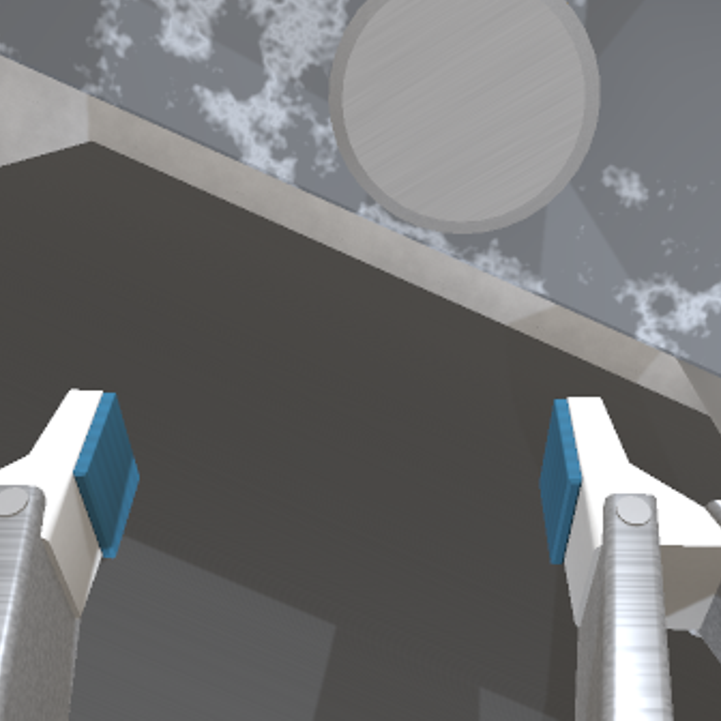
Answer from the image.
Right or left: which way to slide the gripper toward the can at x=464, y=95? Right.
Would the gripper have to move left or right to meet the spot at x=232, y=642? Left.
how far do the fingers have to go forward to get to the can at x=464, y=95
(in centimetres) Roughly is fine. 10 cm.
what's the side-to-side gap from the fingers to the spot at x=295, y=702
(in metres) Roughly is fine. 0.05 m left.
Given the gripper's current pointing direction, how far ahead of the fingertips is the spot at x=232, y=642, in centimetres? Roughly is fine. 18 cm.
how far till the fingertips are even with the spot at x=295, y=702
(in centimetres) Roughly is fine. 14 cm.
